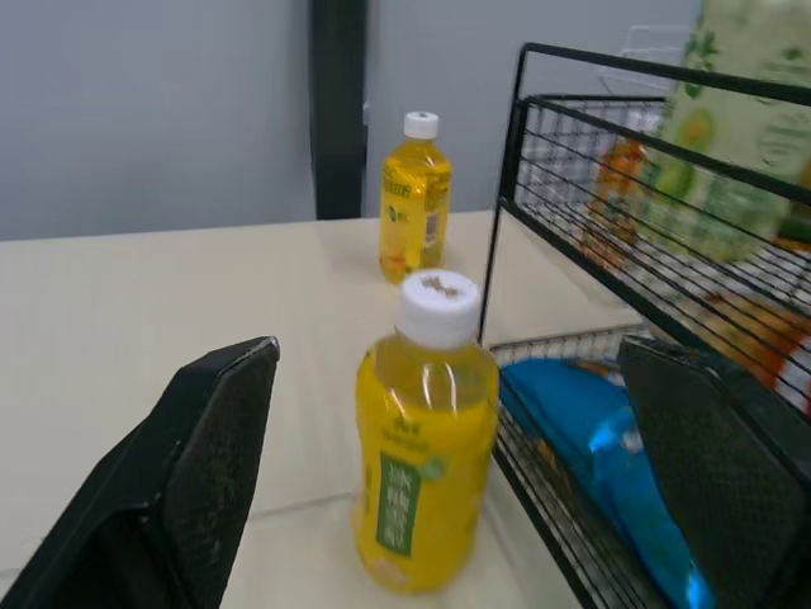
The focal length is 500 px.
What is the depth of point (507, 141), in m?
0.245
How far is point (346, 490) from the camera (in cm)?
28.4
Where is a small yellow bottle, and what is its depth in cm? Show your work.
Pixel: (415, 196)
Endpoints: (381, 194), (447, 200)
Span in pixels = √((447 - 381)² + (200 - 194)²) = 66 px
True span ≈ 6.1 cm
Depth = focal length · true span / span in pixels = 500 · 6.1 / 66 = 46.2 cm
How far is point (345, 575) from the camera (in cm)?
24.3
